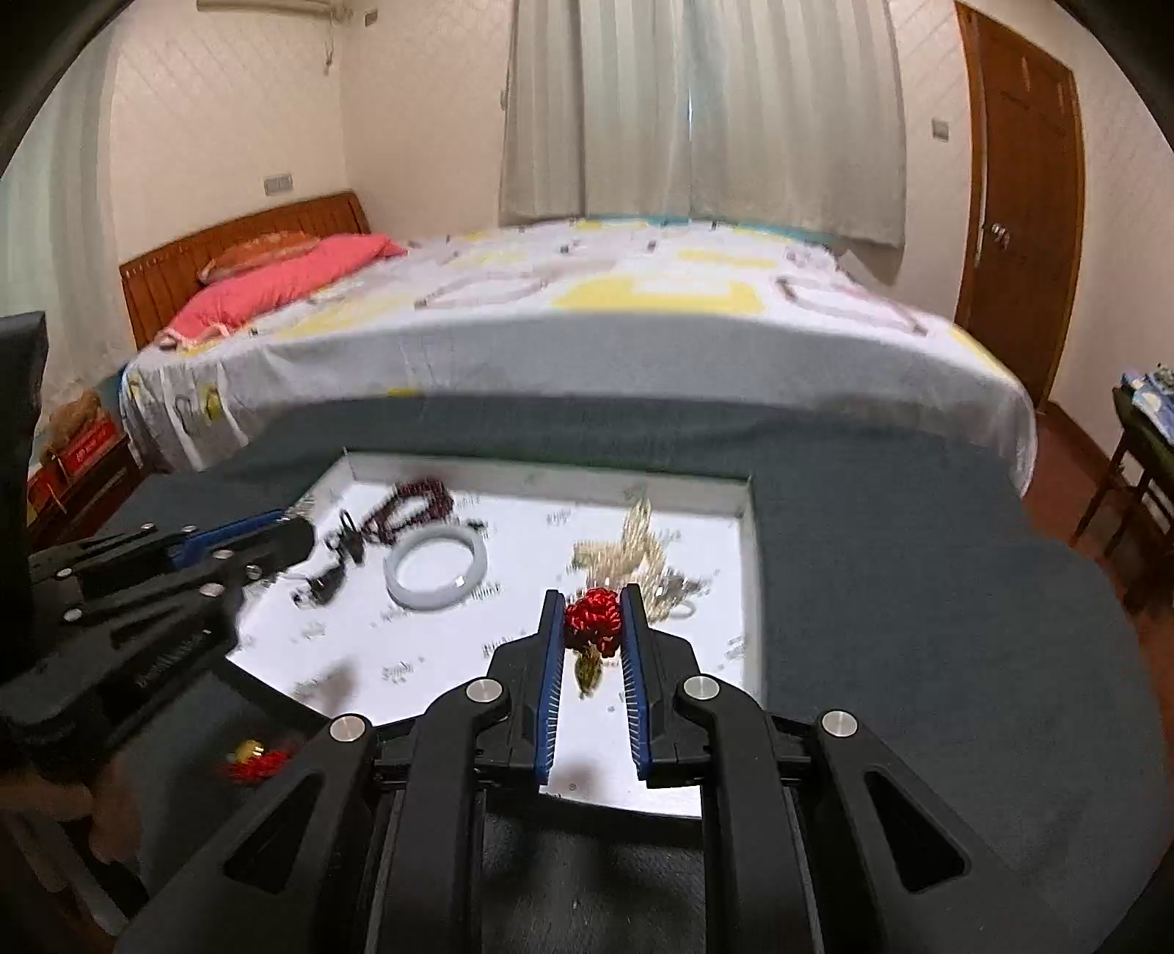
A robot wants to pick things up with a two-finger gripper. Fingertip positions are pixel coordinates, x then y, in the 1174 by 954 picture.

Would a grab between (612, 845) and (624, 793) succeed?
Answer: Yes

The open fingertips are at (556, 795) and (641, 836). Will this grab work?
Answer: No

